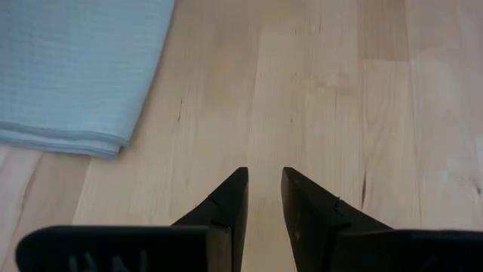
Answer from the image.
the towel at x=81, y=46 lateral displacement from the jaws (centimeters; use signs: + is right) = -18.1
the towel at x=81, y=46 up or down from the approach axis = up
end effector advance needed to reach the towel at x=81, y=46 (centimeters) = 17.4
